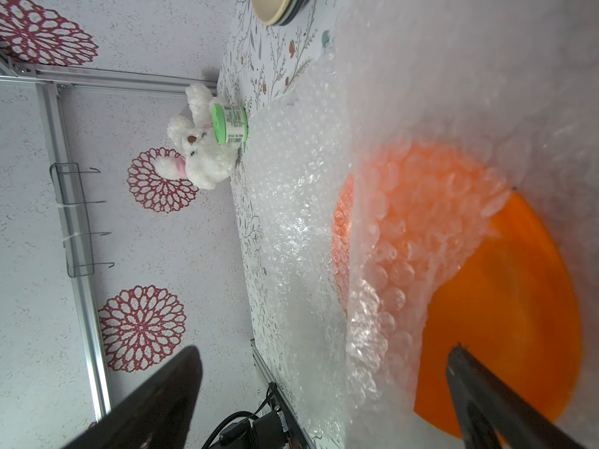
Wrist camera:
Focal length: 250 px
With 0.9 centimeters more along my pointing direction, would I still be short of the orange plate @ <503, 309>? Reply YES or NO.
YES.
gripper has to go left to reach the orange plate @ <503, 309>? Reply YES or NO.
NO.
